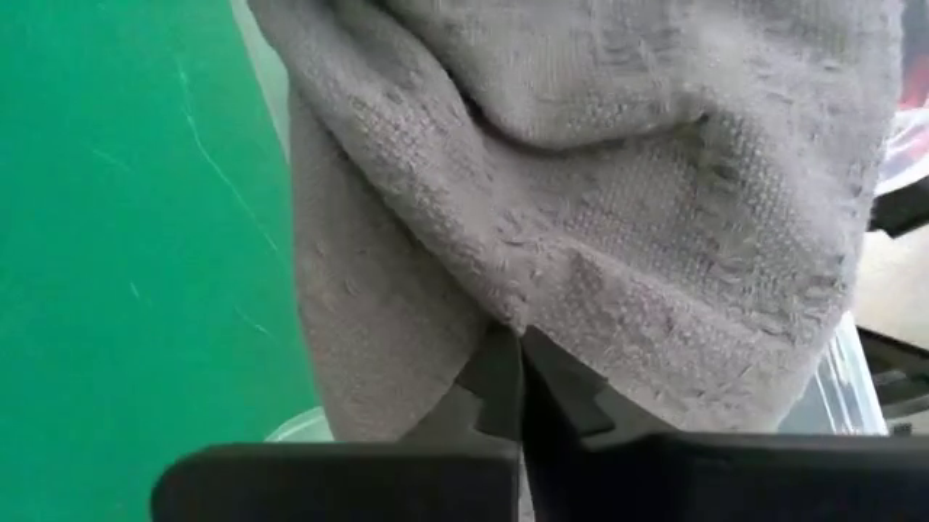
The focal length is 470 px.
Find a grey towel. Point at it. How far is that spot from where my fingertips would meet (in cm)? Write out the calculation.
Where the fingertips would meet: pixel (511, 343), depth: about 10.9 cm
Grey towel: pixel (610, 189), depth: about 11.5 cm
Ahead = object depth - fingertip depth = 11.5 - 10.9 = 0.6 cm
Right of the fingertips: about 2.5 cm
Down from the fingertips: about -3.7 cm
Straight-line distance = sqrt(ahead^2 + right^2 + down^2) = sqrt(0.6^2 + 2.5^2 + (-3.7)^2) = 4.5 cm
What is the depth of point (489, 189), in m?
0.106
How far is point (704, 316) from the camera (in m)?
0.112
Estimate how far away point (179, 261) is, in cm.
26.8
